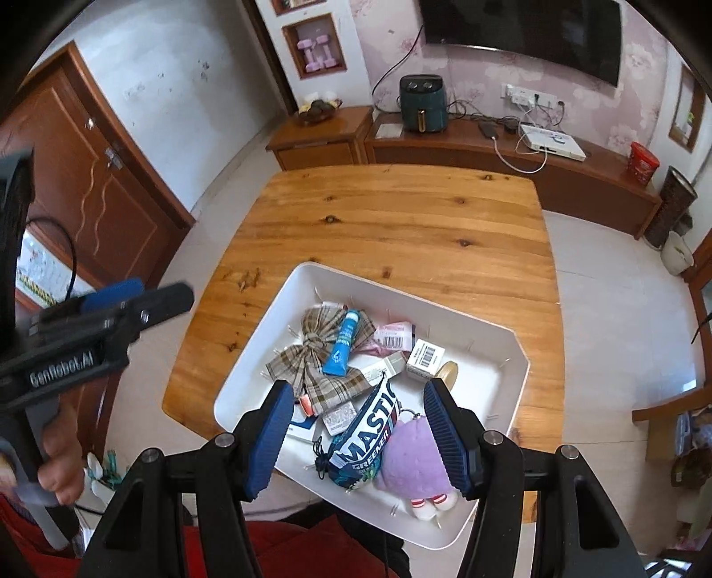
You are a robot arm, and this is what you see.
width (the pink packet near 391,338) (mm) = 40
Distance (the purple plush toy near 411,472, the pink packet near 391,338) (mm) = 171
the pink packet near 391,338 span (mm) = 71
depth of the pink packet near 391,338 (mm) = 353
